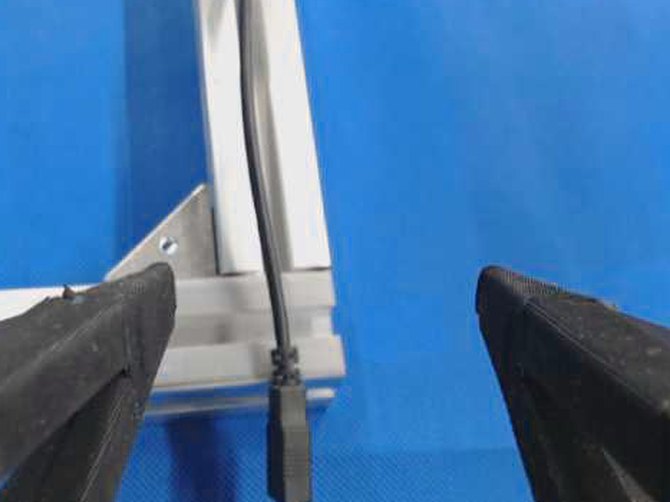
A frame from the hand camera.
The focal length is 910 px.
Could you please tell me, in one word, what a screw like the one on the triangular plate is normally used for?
Fastening

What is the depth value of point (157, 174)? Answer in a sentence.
The picture puts point (157, 174) at a depth of 264 millimeters.

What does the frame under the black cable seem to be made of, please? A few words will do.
Silvery metal, possibly aluminium

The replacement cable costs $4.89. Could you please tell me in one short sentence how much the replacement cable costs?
The replacement cable costs $4.89.

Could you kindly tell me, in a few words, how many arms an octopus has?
Eight arms

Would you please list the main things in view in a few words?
Metal frame, black cable, gripper fingers, blue surface

